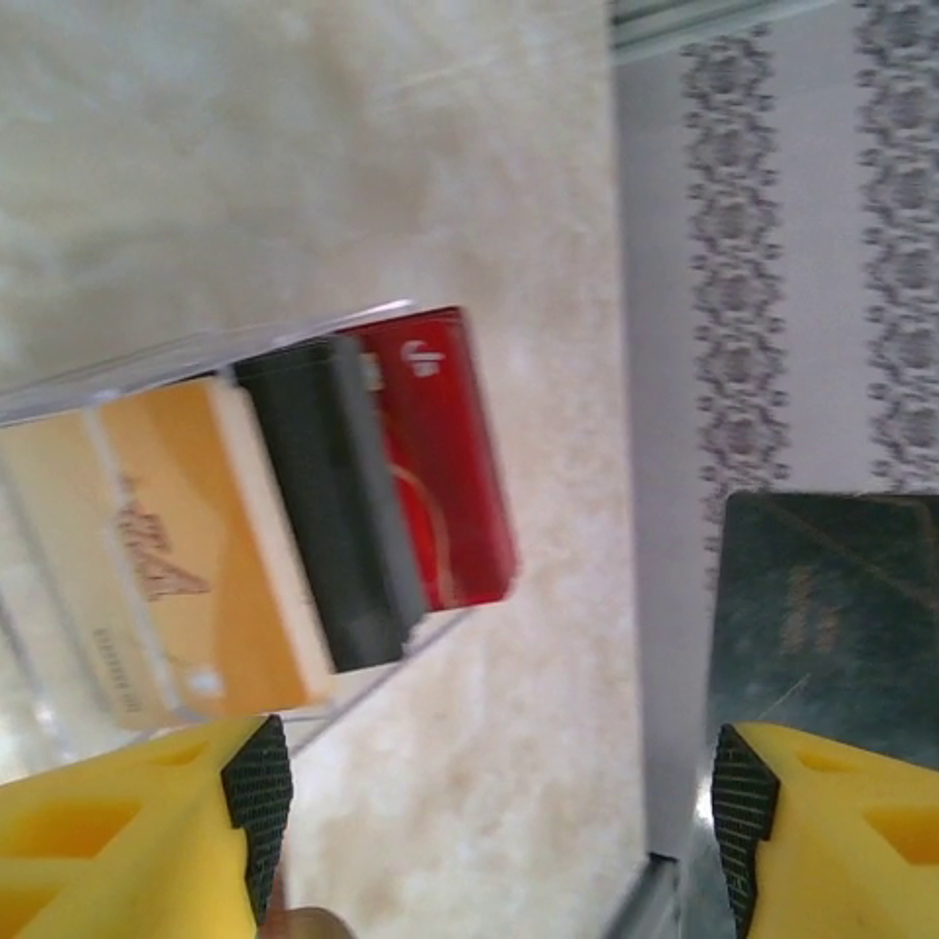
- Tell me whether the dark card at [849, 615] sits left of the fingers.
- No.
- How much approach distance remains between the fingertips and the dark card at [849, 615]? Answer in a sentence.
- The approach-axis offset between the TCP and the dark card at [849, 615] is 3.6 cm.
